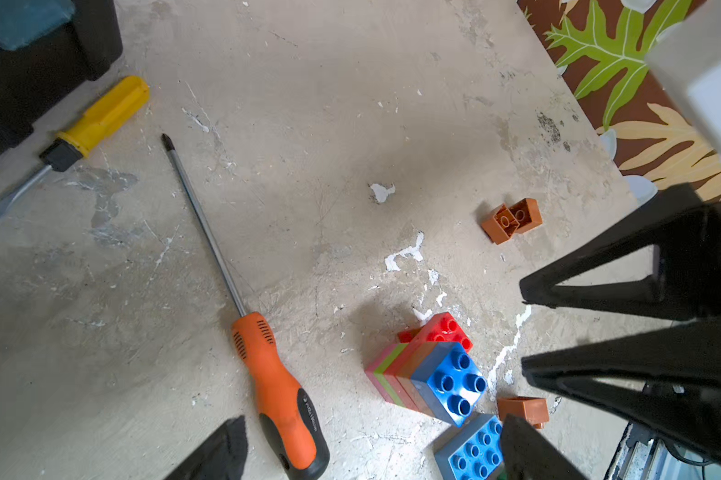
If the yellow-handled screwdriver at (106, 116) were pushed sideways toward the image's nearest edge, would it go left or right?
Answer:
left
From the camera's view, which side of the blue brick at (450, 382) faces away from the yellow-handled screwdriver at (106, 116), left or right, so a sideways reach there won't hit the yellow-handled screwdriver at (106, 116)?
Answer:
right
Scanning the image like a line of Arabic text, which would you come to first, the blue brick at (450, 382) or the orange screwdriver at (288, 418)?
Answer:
the blue brick
